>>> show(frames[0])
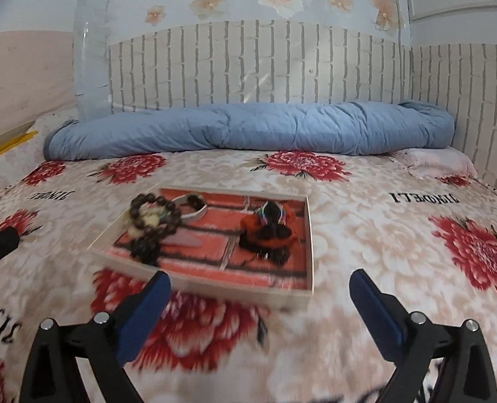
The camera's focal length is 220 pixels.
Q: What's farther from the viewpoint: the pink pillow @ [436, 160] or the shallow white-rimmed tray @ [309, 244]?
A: the pink pillow
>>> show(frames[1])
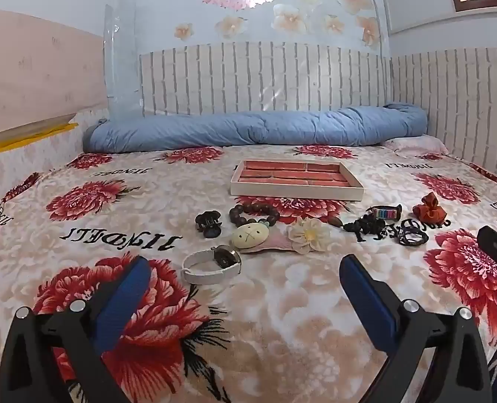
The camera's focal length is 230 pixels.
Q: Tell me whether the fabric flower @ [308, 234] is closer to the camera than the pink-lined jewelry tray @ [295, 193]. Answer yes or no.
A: yes
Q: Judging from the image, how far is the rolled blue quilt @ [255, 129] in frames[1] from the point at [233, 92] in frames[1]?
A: approximately 499 mm
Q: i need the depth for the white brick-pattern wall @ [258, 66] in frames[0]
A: approximately 1035 mm
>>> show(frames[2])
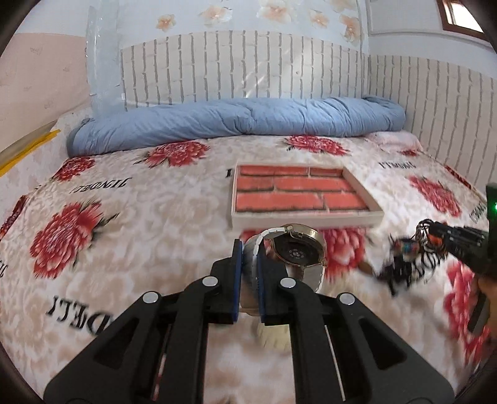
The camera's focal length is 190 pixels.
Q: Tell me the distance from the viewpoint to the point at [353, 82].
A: approximately 1155 mm
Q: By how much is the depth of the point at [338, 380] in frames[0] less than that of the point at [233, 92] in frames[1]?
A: 1232 mm
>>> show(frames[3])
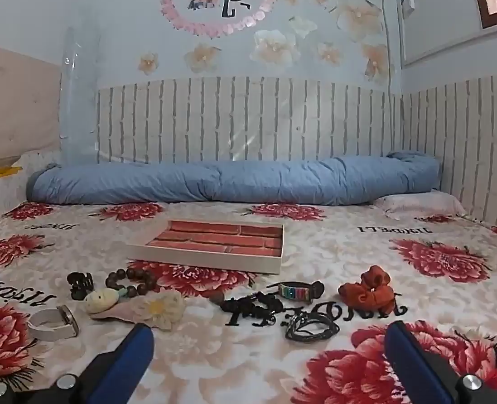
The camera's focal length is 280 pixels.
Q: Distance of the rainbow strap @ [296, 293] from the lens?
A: approximately 416 mm
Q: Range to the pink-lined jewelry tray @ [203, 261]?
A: approximately 535 mm
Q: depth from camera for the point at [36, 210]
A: approximately 1034 mm
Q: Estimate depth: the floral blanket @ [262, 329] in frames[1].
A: approximately 219 mm
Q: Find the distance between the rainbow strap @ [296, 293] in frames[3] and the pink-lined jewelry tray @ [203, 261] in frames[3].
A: approximately 204 mm
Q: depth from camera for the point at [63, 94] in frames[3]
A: approximately 1374 mm
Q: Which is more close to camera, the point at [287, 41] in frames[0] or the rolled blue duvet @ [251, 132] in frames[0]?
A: the rolled blue duvet @ [251, 132] in frames[0]
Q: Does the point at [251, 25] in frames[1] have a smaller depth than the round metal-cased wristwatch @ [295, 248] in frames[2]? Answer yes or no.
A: no
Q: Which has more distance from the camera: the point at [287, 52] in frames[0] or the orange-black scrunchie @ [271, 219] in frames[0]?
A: the point at [287, 52] in frames[0]
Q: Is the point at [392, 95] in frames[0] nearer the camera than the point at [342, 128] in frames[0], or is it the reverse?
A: the point at [342, 128] in frames[0]
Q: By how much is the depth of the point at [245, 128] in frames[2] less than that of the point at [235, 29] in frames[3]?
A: 580 mm
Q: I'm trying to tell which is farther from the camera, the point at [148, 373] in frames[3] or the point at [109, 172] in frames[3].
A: the point at [109, 172] in frames[3]
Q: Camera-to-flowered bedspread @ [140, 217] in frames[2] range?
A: approximately 374 mm
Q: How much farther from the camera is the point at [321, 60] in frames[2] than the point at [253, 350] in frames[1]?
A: 850 mm
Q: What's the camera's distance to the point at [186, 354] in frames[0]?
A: approximately 193 mm
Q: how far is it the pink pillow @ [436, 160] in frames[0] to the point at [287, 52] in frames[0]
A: approximately 895 mm
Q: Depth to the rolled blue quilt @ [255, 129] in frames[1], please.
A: approximately 1077 mm
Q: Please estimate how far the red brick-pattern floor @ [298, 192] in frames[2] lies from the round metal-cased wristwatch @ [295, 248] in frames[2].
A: approximately 351 mm
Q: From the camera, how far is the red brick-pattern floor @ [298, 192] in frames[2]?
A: approximately 463 mm
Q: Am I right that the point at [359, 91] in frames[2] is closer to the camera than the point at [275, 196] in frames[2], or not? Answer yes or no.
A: no
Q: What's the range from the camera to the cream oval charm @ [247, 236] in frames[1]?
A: approximately 345 mm
